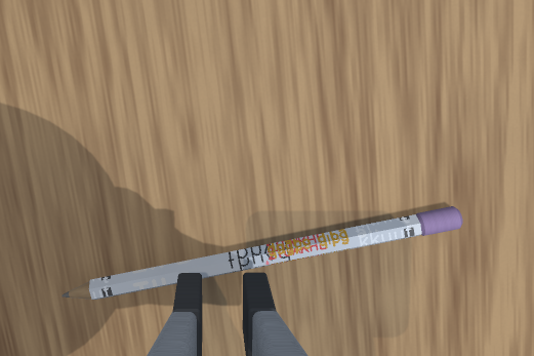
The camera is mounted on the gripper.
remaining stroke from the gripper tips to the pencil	0.3 inches
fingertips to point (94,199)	1.6 inches to the left, then 1.1 inches up, then 0.6 inches forward
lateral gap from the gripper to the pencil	0.6 inches to the right
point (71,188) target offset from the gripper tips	1.9 inches to the left, then 1.3 inches up, then 0.6 inches forward
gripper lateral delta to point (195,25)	0.3 inches to the left
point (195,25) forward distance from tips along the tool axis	0.5 inches
